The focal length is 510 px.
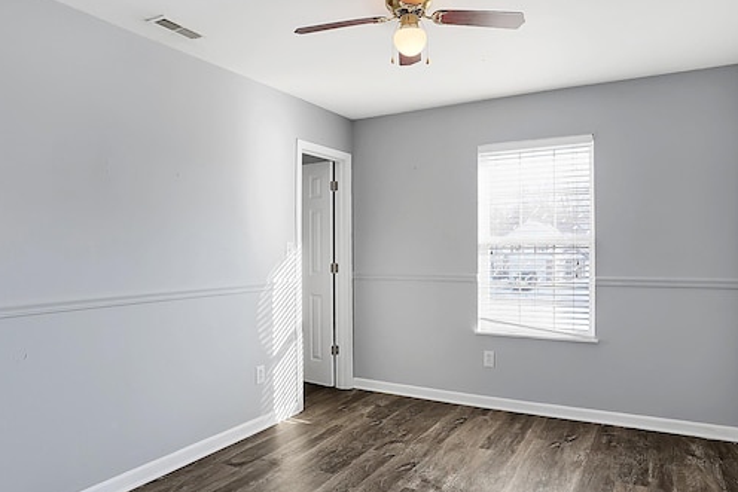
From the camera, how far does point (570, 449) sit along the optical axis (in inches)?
124

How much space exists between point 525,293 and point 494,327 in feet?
1.29

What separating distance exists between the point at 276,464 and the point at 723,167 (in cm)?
347

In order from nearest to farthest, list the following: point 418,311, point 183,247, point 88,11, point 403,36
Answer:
point 403,36, point 88,11, point 183,247, point 418,311

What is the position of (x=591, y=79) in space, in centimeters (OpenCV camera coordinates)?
(160, -119, 357)

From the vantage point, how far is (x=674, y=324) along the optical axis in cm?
337

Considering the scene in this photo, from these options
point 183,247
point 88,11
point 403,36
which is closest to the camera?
point 403,36

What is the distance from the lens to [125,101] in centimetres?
293

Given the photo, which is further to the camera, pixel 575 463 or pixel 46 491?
pixel 575 463

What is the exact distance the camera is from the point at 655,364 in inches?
135

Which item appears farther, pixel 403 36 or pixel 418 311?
pixel 418 311

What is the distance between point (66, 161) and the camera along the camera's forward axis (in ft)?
8.69

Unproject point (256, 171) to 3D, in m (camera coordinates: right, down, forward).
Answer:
(-0.80, -0.54, 3.78)

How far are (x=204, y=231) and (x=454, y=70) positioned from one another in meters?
1.97

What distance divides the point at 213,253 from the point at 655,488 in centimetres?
297

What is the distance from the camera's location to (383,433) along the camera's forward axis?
11.8 ft

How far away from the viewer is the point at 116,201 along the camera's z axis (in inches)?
113

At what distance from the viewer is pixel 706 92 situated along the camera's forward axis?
330cm

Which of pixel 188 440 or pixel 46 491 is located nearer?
pixel 46 491

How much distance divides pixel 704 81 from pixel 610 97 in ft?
1.94

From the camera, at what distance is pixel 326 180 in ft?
15.9

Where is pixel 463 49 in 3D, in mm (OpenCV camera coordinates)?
(577, -1187, 3080)

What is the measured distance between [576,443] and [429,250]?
1.92 meters
